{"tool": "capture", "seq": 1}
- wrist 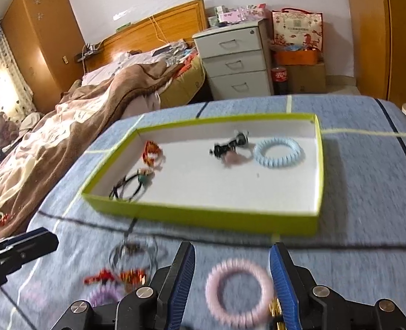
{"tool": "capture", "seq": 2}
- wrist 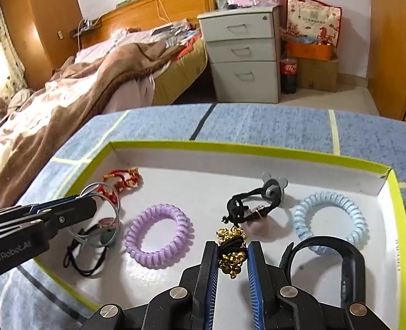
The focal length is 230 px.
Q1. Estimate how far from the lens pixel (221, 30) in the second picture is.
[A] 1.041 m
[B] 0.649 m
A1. [A]

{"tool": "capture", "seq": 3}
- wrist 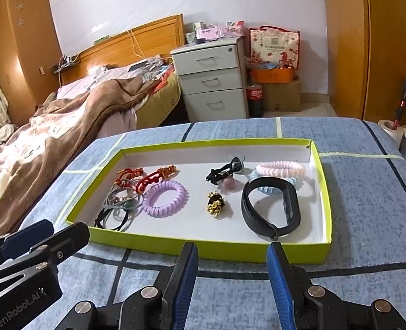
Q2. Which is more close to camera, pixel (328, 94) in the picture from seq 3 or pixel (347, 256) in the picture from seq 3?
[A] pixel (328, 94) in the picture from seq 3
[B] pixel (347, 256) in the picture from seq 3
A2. [B]

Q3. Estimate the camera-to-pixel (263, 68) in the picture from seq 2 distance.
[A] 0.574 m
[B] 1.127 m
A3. [B]

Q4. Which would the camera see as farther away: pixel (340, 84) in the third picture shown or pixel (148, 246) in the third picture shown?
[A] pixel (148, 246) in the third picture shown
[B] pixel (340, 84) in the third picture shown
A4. [B]

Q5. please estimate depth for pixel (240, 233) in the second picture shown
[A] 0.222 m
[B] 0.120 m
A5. [B]

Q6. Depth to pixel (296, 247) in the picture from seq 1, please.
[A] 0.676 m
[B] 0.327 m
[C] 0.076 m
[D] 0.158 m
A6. [D]

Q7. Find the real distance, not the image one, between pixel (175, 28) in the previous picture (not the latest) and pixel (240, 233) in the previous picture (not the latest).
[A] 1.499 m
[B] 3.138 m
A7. [A]

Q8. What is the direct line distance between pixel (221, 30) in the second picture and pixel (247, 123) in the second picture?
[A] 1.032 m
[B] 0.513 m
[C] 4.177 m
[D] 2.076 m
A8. [A]

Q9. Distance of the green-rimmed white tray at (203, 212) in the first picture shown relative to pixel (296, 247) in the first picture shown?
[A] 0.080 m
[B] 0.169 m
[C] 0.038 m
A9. [A]

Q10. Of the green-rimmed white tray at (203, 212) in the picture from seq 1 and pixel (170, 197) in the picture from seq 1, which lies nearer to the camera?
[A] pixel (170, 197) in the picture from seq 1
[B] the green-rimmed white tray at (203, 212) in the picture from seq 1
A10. [B]

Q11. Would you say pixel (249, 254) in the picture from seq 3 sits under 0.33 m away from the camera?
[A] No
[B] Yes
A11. [B]

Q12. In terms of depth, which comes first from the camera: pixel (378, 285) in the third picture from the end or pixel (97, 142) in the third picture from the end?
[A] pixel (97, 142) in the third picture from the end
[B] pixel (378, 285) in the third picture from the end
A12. [B]

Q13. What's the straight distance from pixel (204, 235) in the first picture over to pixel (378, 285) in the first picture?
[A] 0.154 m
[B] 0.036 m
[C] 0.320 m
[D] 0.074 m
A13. [A]

